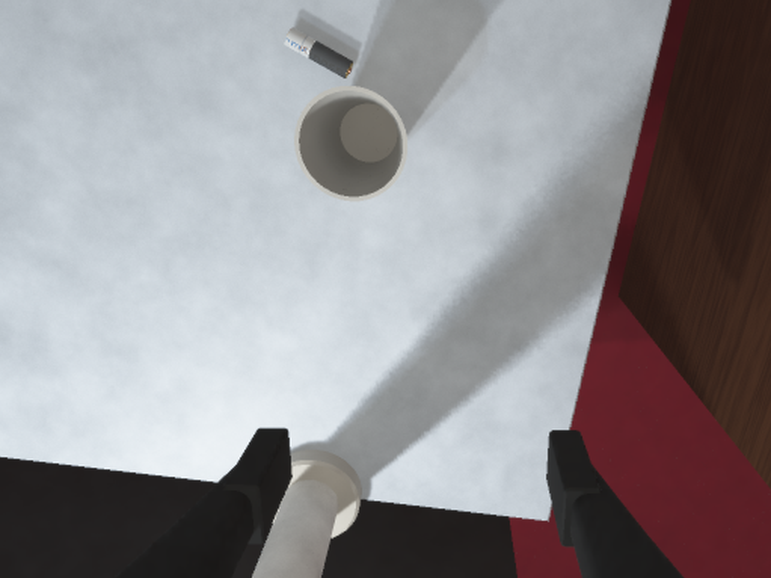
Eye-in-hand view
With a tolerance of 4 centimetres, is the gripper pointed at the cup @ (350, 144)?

no

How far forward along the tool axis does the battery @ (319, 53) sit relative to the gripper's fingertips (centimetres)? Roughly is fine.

36 centimetres

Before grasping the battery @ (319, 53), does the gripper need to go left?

yes

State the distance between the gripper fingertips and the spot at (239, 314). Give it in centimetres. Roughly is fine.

43 centimetres

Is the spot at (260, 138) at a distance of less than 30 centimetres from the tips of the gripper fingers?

no

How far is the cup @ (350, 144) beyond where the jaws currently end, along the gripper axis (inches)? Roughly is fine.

15 inches

